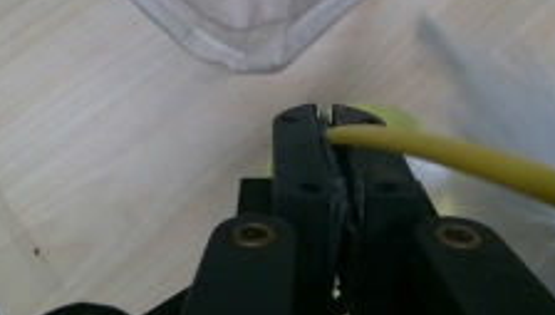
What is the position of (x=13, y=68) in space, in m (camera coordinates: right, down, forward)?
(-0.146, -0.049, 0.293)

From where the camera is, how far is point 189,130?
0.282m

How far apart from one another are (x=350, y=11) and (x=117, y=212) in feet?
0.528

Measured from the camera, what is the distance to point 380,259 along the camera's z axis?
0.278ft

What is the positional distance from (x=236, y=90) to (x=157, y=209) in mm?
74

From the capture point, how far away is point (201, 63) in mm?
285

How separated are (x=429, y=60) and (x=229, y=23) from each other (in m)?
0.128

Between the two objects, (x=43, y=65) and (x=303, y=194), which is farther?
(x=43, y=65)

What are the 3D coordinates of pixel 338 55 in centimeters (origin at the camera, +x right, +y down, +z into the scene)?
(3.2, -5.4, 28.0)

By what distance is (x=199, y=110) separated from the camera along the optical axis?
283 millimetres

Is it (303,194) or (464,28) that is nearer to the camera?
(303,194)

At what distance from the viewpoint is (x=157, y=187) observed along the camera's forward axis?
281 millimetres

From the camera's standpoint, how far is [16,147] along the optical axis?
28.9 centimetres

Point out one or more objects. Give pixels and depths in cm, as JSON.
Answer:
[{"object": "grey feather", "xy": [524, 102], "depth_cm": 27.0}]

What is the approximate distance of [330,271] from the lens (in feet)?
0.290

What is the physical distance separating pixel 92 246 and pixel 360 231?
0.739ft

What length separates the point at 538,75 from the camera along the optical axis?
0.888ft

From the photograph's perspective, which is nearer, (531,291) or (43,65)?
(531,291)
